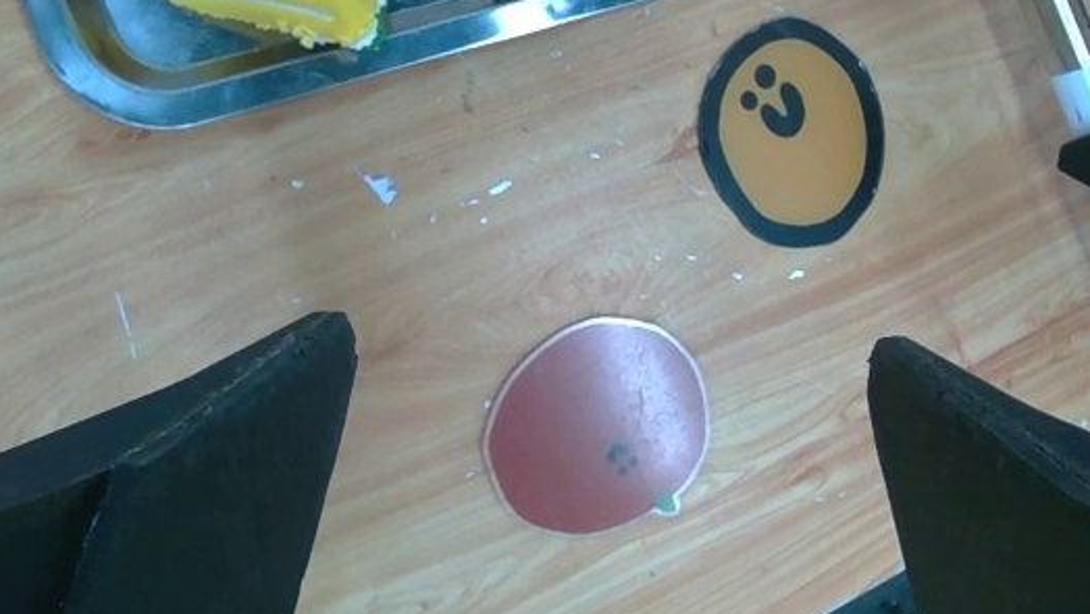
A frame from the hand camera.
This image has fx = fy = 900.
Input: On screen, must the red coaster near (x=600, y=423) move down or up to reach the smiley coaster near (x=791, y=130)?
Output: up
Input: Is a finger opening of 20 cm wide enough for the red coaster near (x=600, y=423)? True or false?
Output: True
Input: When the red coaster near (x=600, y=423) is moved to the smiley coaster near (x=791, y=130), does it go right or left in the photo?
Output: right
